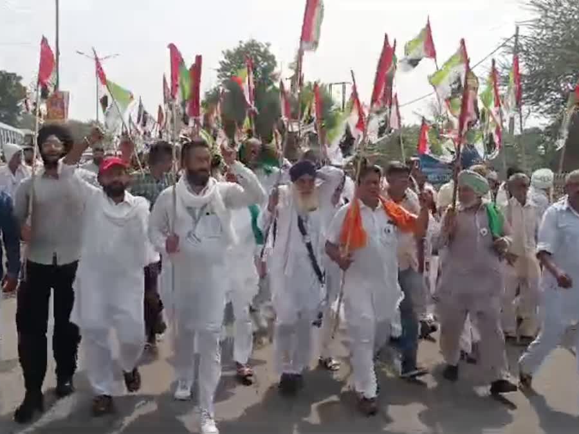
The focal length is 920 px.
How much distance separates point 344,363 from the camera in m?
8.24

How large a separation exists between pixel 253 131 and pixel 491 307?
5582 mm

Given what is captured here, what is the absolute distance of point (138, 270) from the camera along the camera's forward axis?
634cm

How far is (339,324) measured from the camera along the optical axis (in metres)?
8.09

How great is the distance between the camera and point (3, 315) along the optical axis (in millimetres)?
10536

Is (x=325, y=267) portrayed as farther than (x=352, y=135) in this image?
No

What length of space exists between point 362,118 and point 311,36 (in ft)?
7.07

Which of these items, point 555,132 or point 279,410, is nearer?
point 279,410

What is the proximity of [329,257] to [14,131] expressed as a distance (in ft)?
107

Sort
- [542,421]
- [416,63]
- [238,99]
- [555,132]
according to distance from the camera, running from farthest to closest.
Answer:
[555,132], [238,99], [416,63], [542,421]

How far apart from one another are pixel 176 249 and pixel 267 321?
4121mm

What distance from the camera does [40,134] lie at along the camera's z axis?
6.50m

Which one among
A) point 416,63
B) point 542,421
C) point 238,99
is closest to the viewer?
point 542,421

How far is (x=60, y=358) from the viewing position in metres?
6.76

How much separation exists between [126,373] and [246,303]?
124 centimetres

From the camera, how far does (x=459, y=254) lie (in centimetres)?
707

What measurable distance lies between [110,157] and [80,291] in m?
1.04

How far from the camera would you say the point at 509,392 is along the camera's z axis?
7139mm

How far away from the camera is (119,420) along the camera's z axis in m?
6.19

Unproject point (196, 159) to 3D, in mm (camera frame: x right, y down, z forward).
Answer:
(-611, -376, 6073)

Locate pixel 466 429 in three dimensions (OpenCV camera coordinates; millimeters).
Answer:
(1196, 1438, 6228)

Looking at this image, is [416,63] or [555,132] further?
[555,132]

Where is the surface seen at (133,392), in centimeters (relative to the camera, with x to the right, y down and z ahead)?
(-117, 131, 692)
